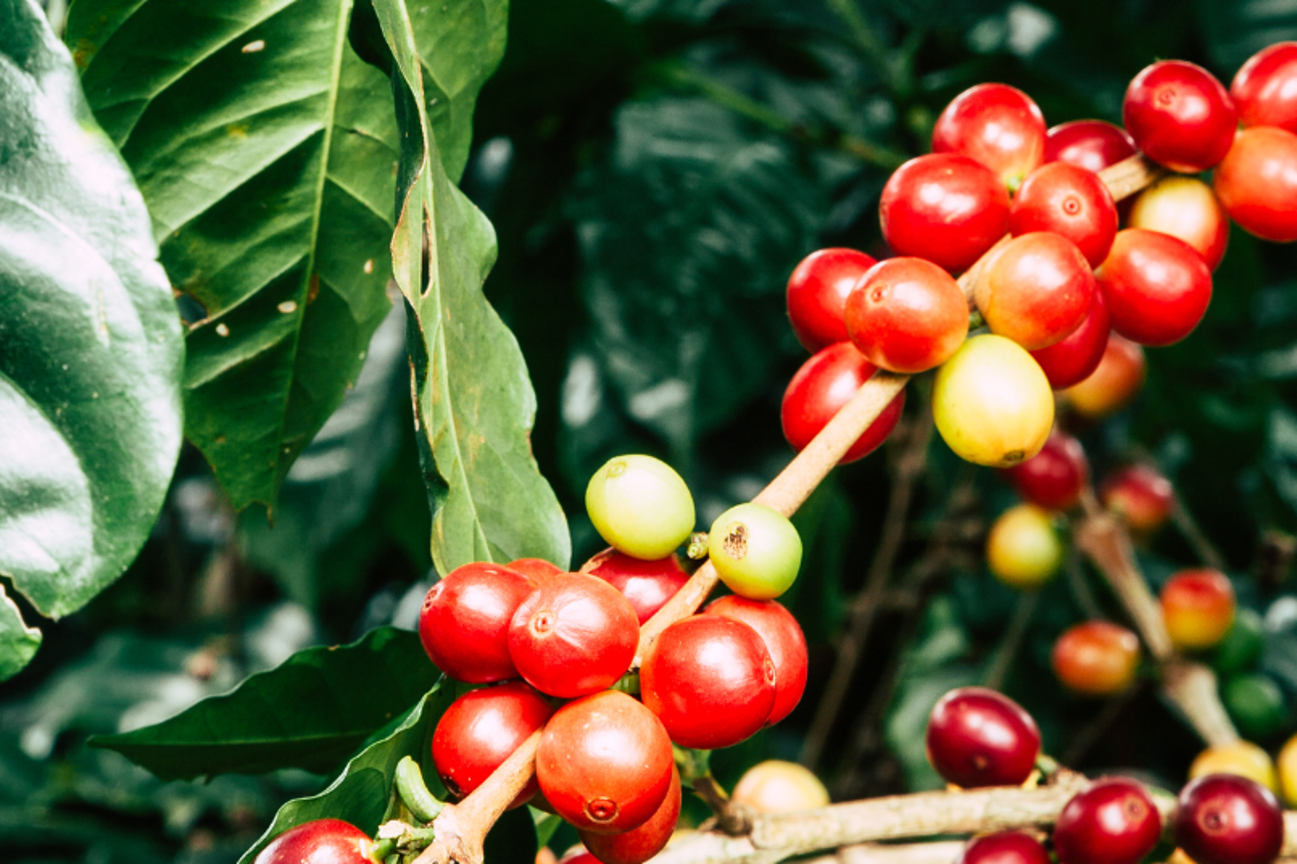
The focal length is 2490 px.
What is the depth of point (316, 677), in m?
0.34
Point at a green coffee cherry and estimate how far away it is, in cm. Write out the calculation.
Location: (638, 506)
Edge pixels: (596, 469), (682, 542)
Size in pixels = √((682 − 596)² + (542 − 469)²) = 113 px
Physical size ≈ 1.3 cm
Distance = focal length × physical size / size in pixels = 2490 × 1.3 / 113 = 28.6 cm
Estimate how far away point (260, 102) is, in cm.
34.6
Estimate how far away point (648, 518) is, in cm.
29.4
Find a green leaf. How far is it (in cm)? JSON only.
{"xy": [239, 131], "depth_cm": 34.6}
